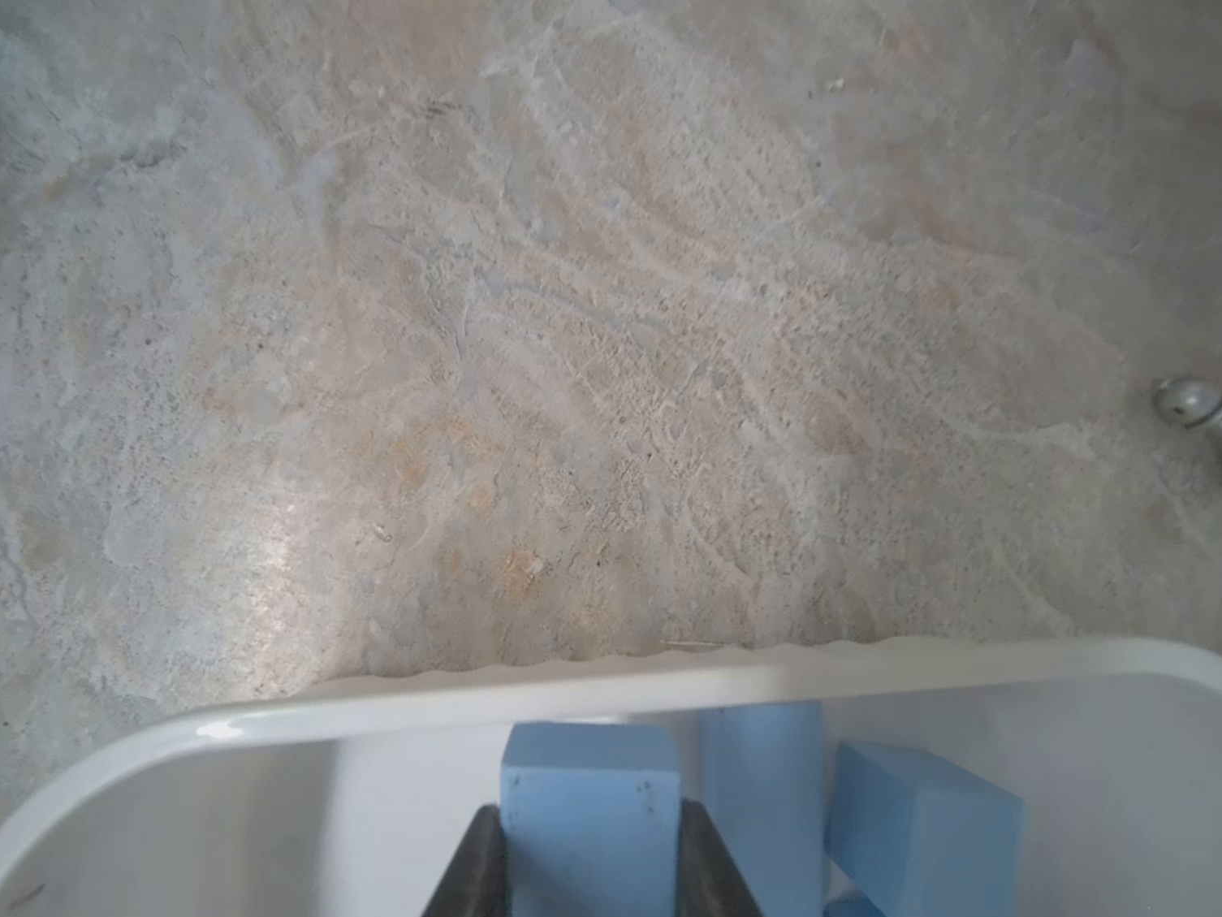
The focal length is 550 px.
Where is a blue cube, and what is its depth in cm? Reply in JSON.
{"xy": [762, 746], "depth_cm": 13.5}
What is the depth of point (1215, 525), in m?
0.179
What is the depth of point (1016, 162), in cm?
17.7
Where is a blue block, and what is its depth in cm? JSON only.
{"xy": [589, 780], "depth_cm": 8.2}
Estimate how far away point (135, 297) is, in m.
0.151
